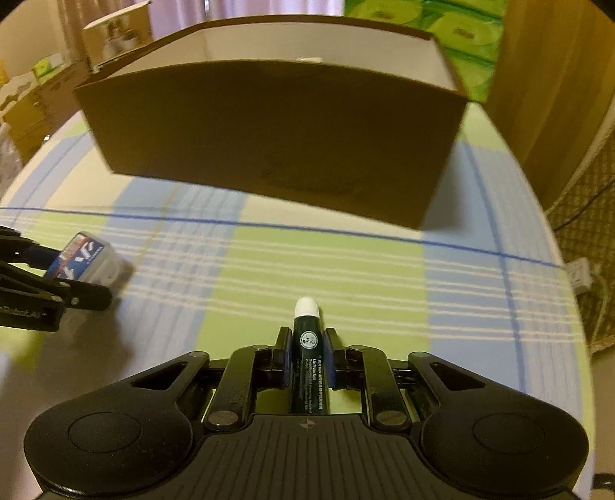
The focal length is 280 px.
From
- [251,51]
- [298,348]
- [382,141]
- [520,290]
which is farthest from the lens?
[251,51]

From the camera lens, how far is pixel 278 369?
9.0 centimetres

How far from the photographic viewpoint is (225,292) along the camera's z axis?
19.1cm

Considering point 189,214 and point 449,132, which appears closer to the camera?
point 449,132

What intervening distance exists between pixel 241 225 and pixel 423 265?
5.63 inches

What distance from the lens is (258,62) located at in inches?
5.38

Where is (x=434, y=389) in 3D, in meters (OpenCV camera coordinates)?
(0.034, 0.032, 0.066)

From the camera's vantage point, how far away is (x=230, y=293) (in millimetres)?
190

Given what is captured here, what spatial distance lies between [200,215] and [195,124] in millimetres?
78

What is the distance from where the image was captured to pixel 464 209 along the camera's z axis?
232 mm

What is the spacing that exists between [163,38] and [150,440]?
1.399 ft

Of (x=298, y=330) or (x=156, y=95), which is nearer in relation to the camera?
(x=298, y=330)

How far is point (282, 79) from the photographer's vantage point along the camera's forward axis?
5.65 inches

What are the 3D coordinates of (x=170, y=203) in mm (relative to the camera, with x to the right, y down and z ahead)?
(-126, -58, 239)

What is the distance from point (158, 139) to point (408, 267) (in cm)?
23.3

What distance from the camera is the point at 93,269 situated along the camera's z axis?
0.166 meters

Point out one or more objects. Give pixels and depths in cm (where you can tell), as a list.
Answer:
- cardboard box [269,135]: 18.3 cm
- dark green lip balm stick [308,342]: 12.7 cm
- power strip [579,273]

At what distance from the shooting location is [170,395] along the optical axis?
0.202 ft
